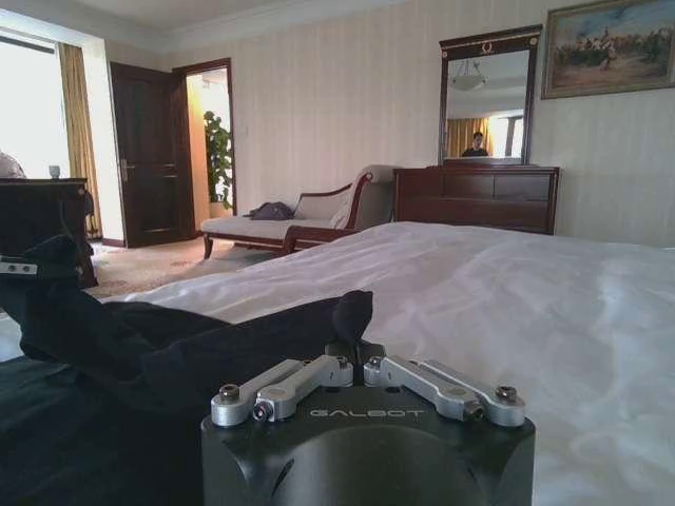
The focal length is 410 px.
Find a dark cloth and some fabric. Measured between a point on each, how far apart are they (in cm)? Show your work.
Dark cloth: at (272, 211), depth ≈ 412.0 cm
Fabric: at (76, 104), depth ≈ 463.2 cm
Difference across the image ≈ 263.2 cm
Depth difference = 463.2 - 412.0 = 51.2 cm
Total distance = √(difference across the image² + depth difference²) = √(263.2² + 51.2²) = 268.1 cm
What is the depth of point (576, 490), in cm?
30.1
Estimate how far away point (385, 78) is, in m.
3.644
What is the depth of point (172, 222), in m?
5.039
